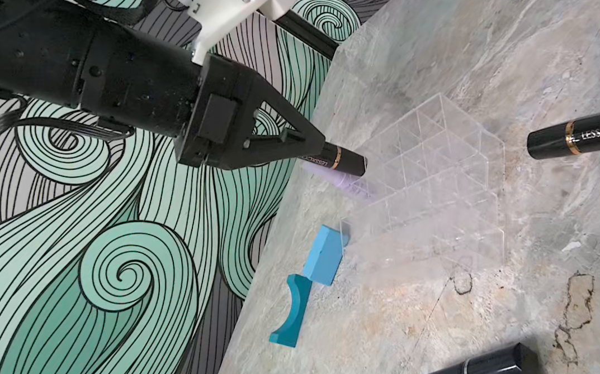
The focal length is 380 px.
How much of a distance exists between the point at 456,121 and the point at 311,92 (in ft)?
1.767

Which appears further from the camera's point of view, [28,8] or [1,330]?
[1,330]

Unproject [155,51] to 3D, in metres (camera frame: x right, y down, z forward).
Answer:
(-0.083, -0.077, 0.243)

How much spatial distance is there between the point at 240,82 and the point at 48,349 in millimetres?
541

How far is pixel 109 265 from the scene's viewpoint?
0.641 metres

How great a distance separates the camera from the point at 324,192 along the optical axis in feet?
1.569

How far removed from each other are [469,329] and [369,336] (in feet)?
0.351

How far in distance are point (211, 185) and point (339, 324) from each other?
41.1cm

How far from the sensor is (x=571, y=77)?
0.678 feet

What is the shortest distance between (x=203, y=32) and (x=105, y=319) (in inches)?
20.35

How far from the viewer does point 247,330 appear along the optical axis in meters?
0.572

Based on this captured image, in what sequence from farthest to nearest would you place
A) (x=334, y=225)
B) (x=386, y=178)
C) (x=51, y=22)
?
(x=334, y=225) > (x=386, y=178) > (x=51, y=22)

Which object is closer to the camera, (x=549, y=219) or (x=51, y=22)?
(x=549, y=219)

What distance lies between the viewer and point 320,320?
1.299ft

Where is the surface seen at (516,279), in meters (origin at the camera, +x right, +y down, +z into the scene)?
(0.129, 0.052, 0.206)

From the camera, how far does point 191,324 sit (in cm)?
68.2

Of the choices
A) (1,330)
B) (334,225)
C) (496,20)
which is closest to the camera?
(496,20)

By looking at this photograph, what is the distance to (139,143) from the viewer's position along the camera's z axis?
0.665 meters

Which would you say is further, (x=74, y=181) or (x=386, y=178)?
(x=74, y=181)

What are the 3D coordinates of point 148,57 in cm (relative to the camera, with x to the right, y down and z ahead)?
(-8.6, -7.2, 24.1)

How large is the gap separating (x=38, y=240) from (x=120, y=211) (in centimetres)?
10.0

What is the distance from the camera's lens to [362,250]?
1.191ft

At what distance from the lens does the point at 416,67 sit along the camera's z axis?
1.238ft
